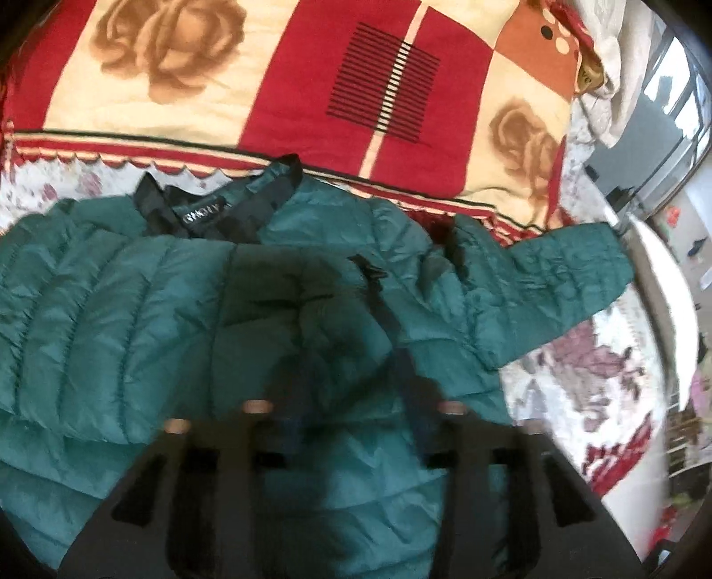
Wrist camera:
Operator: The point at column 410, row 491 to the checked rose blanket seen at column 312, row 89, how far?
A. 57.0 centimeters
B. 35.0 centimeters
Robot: B. 35.0 centimeters
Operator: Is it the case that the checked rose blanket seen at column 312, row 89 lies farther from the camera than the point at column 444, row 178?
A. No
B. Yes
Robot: A. No
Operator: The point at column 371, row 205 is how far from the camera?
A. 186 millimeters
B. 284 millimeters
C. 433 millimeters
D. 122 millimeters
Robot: B. 284 millimeters
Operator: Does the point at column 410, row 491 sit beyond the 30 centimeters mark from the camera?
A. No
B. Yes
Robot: A. No
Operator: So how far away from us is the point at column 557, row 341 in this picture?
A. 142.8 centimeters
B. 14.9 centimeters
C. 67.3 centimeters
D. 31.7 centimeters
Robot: D. 31.7 centimeters
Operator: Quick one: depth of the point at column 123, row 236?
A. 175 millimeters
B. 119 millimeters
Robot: A. 175 millimeters
